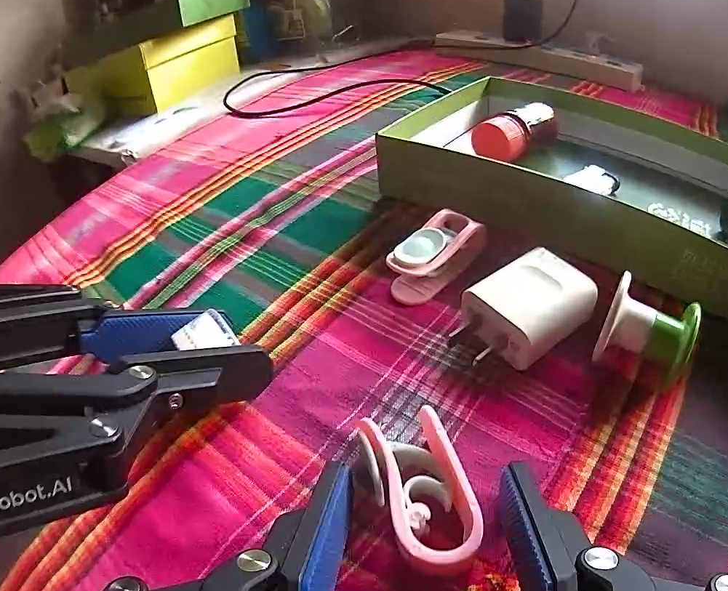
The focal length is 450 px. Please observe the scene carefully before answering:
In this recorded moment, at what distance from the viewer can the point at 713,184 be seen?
0.743ft

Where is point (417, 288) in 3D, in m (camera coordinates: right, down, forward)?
(0.021, -0.003, 0.178)

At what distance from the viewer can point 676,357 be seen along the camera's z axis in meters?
0.116

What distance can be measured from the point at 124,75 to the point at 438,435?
56.4cm

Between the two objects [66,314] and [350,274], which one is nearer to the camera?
[66,314]

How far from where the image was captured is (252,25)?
0.566 metres

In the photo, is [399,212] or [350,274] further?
[399,212]

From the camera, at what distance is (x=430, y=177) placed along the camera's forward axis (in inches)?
8.24

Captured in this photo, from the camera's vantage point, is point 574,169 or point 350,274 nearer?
point 350,274

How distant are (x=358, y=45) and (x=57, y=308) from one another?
621 millimetres

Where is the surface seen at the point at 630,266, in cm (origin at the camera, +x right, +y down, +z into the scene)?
(11.3, -1.6, 16.9)

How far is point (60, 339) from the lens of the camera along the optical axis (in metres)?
0.133

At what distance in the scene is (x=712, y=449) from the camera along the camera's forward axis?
11.0 centimetres

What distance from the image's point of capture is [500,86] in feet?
0.967

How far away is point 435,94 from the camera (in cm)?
36.4

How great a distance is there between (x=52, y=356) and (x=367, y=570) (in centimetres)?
12.8

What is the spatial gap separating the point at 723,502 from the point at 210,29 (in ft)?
2.082
